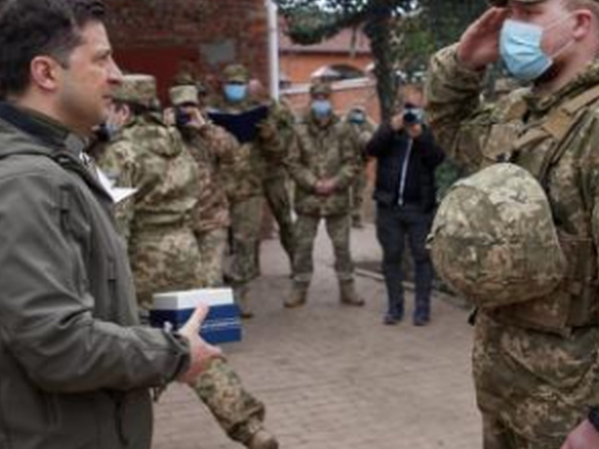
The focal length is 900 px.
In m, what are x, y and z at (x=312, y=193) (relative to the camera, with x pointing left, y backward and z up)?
(-0.13, -8.89, 0.30)

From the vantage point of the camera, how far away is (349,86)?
63.7 feet

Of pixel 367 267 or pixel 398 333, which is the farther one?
pixel 367 267

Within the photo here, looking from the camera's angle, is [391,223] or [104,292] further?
[391,223]

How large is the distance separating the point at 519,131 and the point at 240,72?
21.6 feet

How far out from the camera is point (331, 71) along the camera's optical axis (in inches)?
1052

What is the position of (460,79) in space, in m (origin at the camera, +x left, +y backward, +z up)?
(-0.53, -3.00, 0.47)

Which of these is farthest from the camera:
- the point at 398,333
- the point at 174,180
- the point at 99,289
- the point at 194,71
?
the point at 194,71

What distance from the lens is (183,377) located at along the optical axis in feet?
6.78

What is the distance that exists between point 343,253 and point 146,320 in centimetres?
564

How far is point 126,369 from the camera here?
1912 mm

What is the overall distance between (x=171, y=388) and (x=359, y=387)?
141cm

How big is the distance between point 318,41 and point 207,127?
299cm

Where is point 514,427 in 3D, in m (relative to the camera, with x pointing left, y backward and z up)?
(-0.61, -2.55, -0.57)

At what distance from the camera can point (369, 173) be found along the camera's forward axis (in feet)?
56.4

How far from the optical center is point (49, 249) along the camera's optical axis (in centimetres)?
188

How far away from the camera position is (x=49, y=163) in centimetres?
197

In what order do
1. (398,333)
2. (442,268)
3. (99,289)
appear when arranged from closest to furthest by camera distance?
1. (99,289)
2. (442,268)
3. (398,333)

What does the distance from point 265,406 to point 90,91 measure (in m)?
3.65

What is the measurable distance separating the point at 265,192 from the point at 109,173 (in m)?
4.34

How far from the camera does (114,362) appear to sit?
74.4 inches

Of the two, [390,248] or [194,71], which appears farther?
[194,71]

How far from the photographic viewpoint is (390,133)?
8.30 meters
